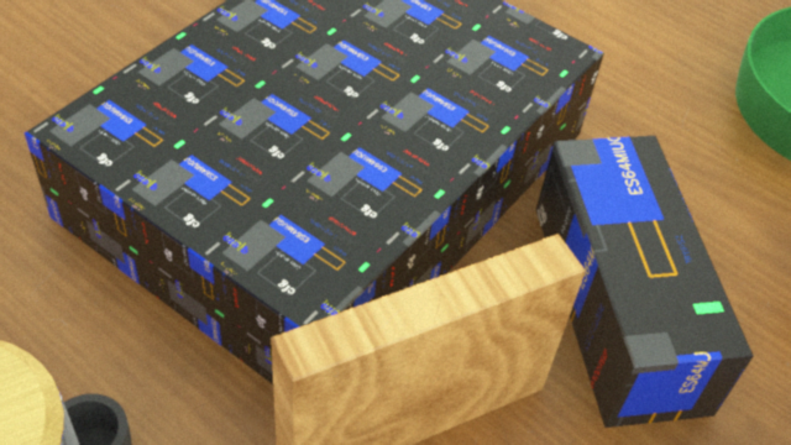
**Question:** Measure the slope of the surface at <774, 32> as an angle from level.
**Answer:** around 84 deg

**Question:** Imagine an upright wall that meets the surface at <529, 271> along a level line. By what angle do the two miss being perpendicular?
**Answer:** around 0 deg

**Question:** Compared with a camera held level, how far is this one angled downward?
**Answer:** around 50 deg

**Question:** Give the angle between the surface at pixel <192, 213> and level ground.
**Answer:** around 0 deg

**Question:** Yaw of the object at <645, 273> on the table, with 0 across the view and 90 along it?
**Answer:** around 81 deg

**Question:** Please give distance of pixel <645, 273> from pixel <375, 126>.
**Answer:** around 5.3 in

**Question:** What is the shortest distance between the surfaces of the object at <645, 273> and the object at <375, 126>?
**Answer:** around 0.4 in

